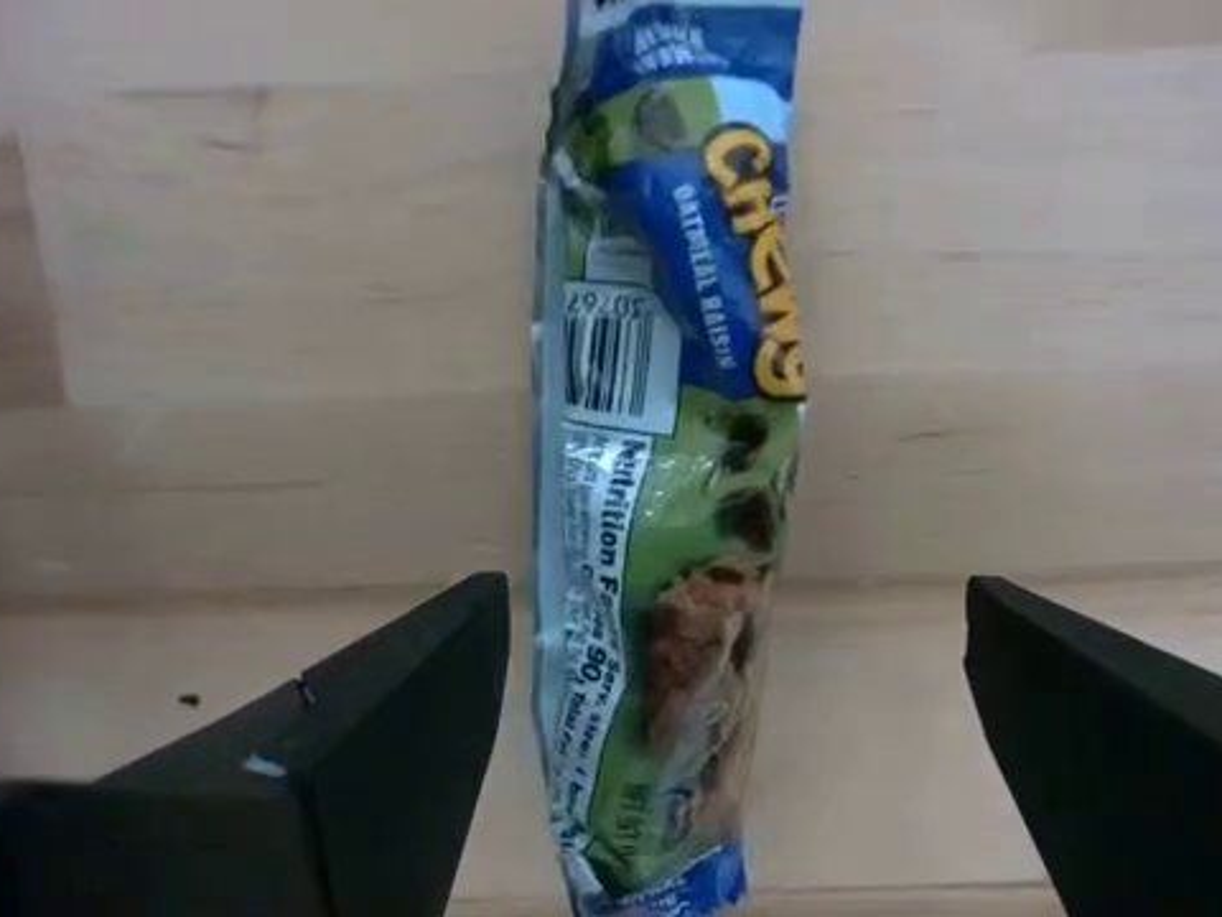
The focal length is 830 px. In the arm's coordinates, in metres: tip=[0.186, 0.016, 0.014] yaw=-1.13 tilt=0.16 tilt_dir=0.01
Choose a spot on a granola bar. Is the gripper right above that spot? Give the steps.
Granola bar: at (668, 459)
Where the gripper would land: (737, 609)
Offset right in the picture: about -0.009 m
Offset up in the picture: about 0.020 m
Picture right, in the arm's axes = (cos(yaw), sin(yaw)) = (cos(-1.13), sin(-1.13)) = (0.427, -0.904)
Picture up, in the arm's axes = (-sin(yaw), cos(yaw)) = (0.904, 0.427)
Move = offset right * picture right + offset up * picture up = -0.009 * (0.427, -0.904) + 0.020 * (0.904, 0.427) = (0.014, 0.017) m
Goal = tip + move = (0.186, 0.016) + (0.014, 0.017) = (0.200, 0.033) m
Distance to move = sqrt(0.014^2 + 0.017^2) = 0.022 m
Lined up (within 0.02 m)? 0.022 >= 0.02, so no
